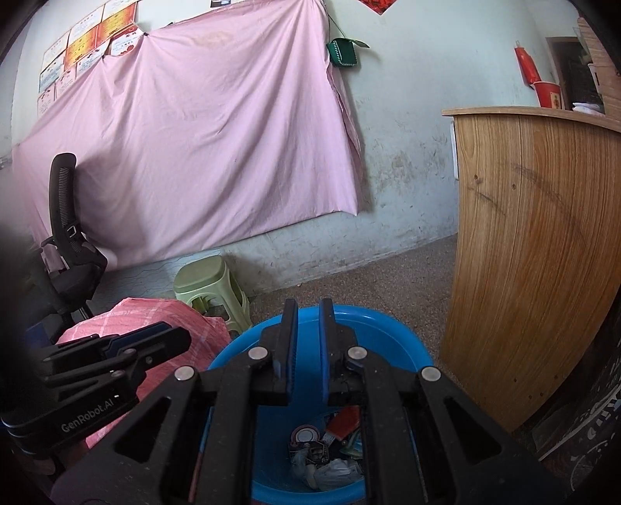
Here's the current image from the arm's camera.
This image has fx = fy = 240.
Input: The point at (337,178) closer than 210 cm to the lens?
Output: Yes
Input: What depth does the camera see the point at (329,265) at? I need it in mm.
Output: Maybe 1228 mm.
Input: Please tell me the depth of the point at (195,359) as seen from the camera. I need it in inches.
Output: About 12.5 in from the camera.
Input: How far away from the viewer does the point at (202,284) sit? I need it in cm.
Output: Looks like 85.2 cm.
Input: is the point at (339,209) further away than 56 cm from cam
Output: Yes
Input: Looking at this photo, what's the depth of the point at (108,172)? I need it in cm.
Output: The camera is 78.6 cm from the point at (108,172).
